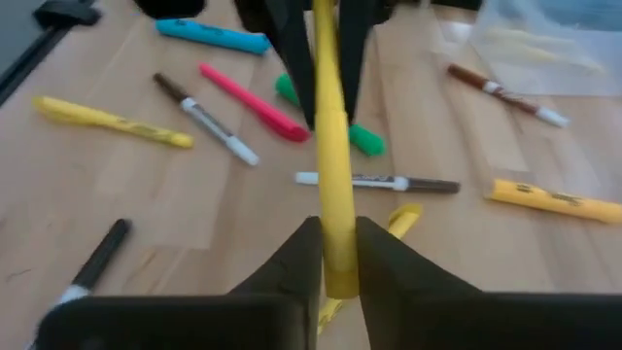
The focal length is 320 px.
Taking horizontal pixel position as a number rising toward the right, does the pink marker at [284, 125] score higher than the yellow marker at [65, 112]? Answer in JSON.
Answer:
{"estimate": "yes"}
Suppose the robot is aiming for the pink marker at [284, 125] but is positioned above the yellow marker at [65, 112] by mistake. To fix this, should it move left or right? Answer in JSON.
Answer:
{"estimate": "right"}
